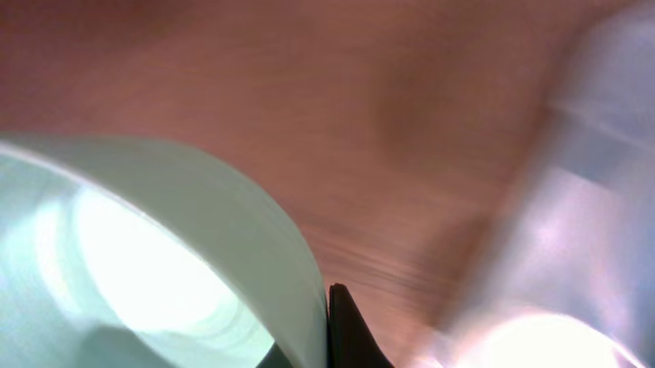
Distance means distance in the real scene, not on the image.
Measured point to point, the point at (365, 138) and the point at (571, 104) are 6.7 in apart.
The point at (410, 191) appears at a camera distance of 10.6 in.
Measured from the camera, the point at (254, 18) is 9.6 in away.
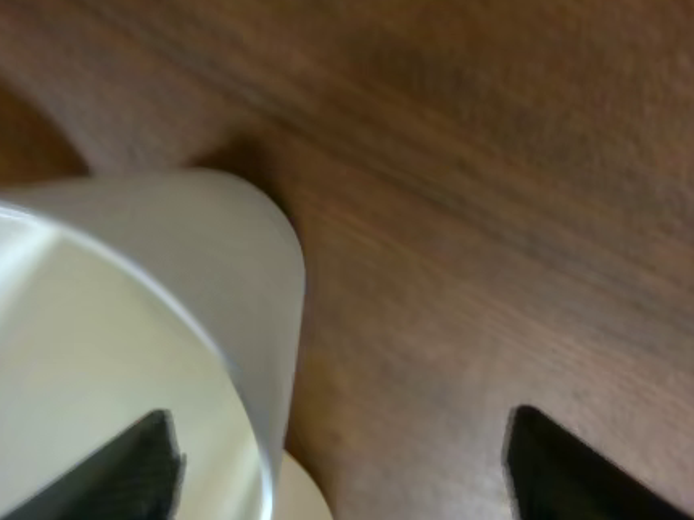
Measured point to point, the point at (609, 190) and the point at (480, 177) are 1.4 in apart.
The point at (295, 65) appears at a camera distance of 5.5 in.
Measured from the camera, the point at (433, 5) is 5.1 in away.
